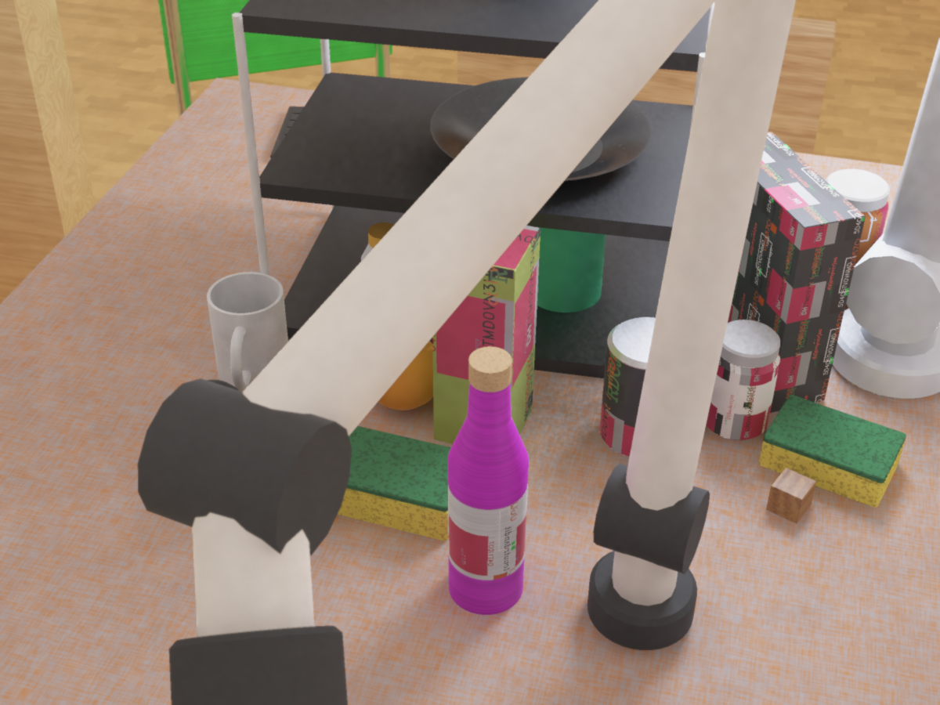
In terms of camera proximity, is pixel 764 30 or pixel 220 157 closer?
pixel 764 30

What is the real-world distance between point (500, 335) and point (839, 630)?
1.173ft

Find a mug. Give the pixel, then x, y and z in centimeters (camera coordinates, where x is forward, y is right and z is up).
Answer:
[247, 331], at (119.7, -20.4, 1.9)

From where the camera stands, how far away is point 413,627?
101.4 cm

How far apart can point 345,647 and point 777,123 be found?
2306mm

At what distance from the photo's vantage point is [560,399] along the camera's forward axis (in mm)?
1237

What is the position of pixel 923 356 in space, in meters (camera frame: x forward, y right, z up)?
(1.236, 0.431, -0.003)

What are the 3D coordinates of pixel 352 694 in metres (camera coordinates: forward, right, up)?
(0.963, -0.087, -0.253)

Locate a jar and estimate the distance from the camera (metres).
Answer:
(744, 381), 1.142 metres

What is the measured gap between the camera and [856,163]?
5.256ft

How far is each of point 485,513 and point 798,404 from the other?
0.368 metres

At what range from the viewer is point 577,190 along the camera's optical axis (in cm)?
119.5

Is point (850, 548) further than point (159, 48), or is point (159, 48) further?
point (159, 48)

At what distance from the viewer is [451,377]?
3.729 ft

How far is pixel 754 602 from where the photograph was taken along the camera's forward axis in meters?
1.036

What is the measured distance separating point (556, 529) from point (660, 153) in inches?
15.36

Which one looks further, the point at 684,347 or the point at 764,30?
the point at 684,347

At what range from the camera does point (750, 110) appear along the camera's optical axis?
0.817 m

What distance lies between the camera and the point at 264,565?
53.5 cm
